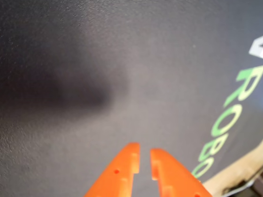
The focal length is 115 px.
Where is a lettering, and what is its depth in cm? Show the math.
Position in the image: (233, 108)
Opposite edges: (212, 136), (240, 104)
Apparent size = √((240 - 212)² + (136 - 104)²) = 43 px
True size ≈ 11.3 cm
Distance = focal length × true size / apparent size = 115 × 11.3 / 43 = 30.2 cm
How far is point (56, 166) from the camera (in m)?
0.146
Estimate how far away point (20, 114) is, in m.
0.105
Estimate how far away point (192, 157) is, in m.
0.327
